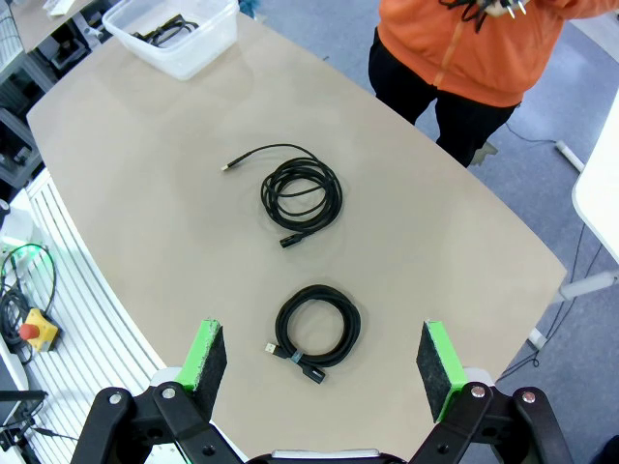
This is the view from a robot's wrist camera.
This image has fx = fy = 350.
**Question:** If I'm looking through this camera, how far away is the surface at (206, 105)?
1. 646 mm
2. 1203 mm
**Answer:** 1

**Question:** Can you tell if the surface at (418, 258) is more than 250 mm away from the camera?
1. No
2. Yes
**Answer:** 2

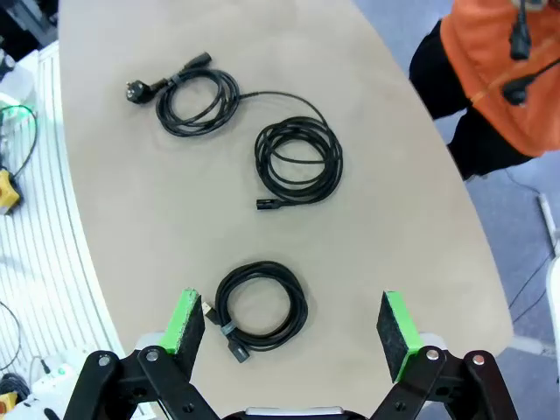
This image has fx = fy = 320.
**Question:** If I'm looking through this camera, how far away is the surface at (437, 126)?
1. 3124 mm
2. 1467 mm
3. 6651 mm
**Answer:** 2

**Question:** Can you tell if the surface at (123, 94) is more than 200 mm away from the camera?
1. Yes
2. No
**Answer:** 1

